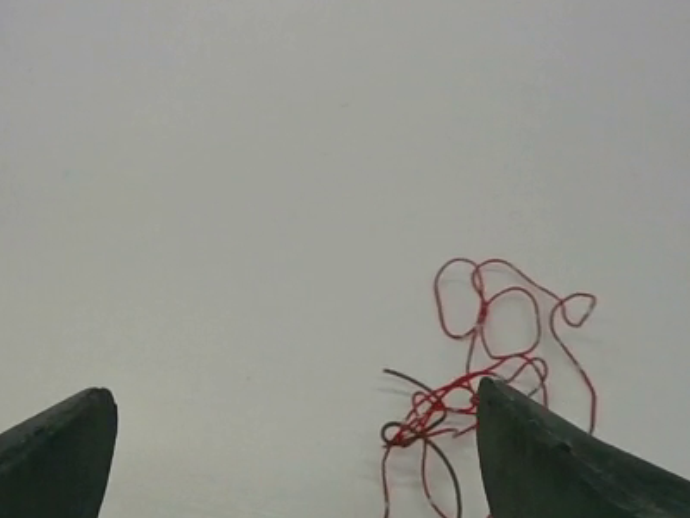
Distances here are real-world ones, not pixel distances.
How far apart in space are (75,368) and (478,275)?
21.1 cm

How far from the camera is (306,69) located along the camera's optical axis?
1.632 ft

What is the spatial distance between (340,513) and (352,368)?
0.07m

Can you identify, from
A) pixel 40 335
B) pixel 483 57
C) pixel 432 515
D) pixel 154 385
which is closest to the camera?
pixel 432 515

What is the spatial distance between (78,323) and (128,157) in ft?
0.45

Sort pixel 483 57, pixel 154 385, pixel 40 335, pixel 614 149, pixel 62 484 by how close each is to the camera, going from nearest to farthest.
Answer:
pixel 62 484
pixel 154 385
pixel 40 335
pixel 614 149
pixel 483 57

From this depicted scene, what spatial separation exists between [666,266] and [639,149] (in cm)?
9.1

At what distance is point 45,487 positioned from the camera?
106 mm

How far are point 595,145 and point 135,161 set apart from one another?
287 mm

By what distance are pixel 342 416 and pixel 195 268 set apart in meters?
0.13

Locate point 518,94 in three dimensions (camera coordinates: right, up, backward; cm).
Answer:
(11.1, 10.6, -45.3)

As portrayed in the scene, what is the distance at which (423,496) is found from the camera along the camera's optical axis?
0.28m

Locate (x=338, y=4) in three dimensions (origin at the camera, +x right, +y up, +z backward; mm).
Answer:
(-5, 201, -557)

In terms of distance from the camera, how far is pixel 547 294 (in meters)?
0.34

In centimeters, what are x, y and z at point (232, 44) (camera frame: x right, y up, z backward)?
(-8.7, 16.5, -53.5)

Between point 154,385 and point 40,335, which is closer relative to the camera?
point 154,385

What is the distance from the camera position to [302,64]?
503 millimetres

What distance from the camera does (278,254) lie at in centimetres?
37.7

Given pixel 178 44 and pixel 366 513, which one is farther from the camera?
pixel 178 44

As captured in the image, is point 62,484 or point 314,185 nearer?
point 62,484

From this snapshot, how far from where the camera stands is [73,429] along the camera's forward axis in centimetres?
12.0

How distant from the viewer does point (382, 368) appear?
319mm

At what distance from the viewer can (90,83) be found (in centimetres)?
51.9
